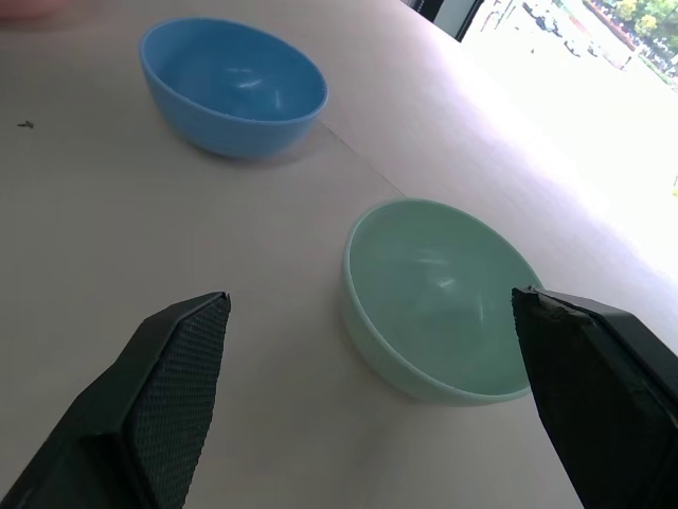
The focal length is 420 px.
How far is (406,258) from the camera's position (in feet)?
0.914

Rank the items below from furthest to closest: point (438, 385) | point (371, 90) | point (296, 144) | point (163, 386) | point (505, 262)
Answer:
point (371, 90) > point (296, 144) > point (505, 262) > point (438, 385) > point (163, 386)

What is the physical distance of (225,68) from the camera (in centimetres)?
32.7

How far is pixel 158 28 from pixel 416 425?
0.301 meters

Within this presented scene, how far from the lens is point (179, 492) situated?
0.231 ft

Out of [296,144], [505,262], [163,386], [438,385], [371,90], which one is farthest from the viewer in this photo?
[371,90]

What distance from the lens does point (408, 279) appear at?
0.277 meters

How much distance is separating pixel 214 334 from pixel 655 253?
1.808 feet

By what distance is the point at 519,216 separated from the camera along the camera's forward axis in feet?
1.356

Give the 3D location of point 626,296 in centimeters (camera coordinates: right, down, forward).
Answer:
(28.3, 4.1, 39.8)

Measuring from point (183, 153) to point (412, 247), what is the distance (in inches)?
6.79

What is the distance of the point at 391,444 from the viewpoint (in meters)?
0.214

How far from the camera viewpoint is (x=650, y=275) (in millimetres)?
439

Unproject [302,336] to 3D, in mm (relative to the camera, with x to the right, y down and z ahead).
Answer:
(-17, 46, 235)

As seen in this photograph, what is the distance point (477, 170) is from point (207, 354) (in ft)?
1.341

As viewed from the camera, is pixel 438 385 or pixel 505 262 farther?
pixel 505 262

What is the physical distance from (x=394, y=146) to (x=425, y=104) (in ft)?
0.391

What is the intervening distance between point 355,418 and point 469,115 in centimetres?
42.6

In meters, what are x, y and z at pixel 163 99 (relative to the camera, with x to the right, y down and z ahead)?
(-0.107, -0.098, 0.262)

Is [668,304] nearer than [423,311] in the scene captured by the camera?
No

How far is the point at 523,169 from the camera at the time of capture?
1.581 ft

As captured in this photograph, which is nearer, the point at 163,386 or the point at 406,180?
the point at 163,386

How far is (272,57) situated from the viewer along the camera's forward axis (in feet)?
1.114
